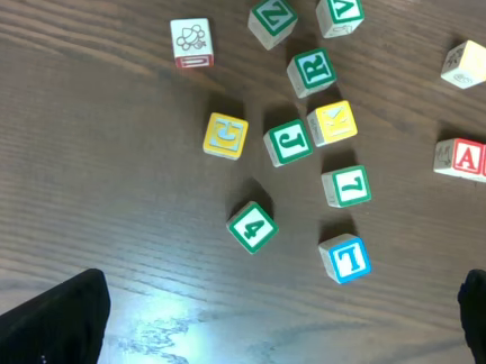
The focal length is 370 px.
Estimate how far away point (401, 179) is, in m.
0.343
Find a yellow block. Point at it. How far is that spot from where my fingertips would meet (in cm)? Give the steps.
Where the fingertips would meet: pixel (278, 291), depth ≈ 9.5 cm
Yellow block: pixel (227, 128), depth ≈ 28.7 cm
Ahead = object depth - fingertip depth = 28.7 - 9.5 = 19.2 cm
Right of the fingertips ≈ -4.1 cm
Down from the fingertips ≈ -6.0 cm
Total distance = √(ahead² + right² + down²) = √(19.2² + (-4.1)² + (-6.0)²) = 20.5 cm
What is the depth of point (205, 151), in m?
0.285
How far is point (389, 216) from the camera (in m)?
0.338
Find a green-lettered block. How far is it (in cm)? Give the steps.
Pixel: (252, 228)
Edge pixels: (237, 212), (267, 242)
Span in pixels = √((267 - 237)² + (242 - 212)²) = 42 px
Real span ≈ 3.4 cm
Depth = focal length × real span / span in pixels = 370 × 3.4 / 42 = 30.0 cm
